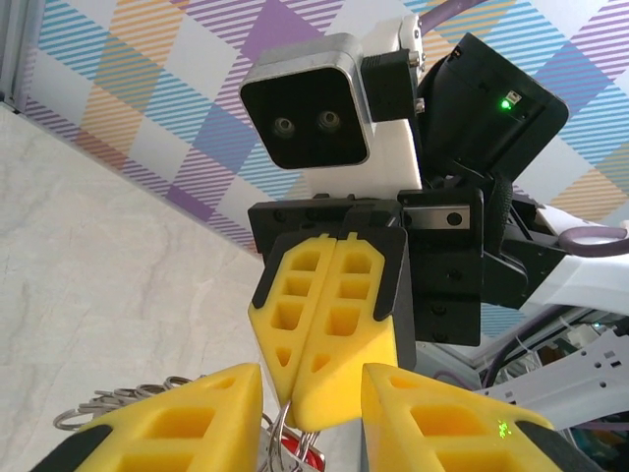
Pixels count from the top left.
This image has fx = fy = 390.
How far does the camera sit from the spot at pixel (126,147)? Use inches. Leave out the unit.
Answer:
26.1
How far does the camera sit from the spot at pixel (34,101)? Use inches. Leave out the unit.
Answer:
25.0
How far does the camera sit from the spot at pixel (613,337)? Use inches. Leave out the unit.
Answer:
15.0
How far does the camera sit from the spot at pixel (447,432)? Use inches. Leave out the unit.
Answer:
2.9
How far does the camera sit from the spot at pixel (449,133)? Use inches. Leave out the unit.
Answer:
8.0
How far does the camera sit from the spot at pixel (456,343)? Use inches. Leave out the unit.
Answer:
6.7
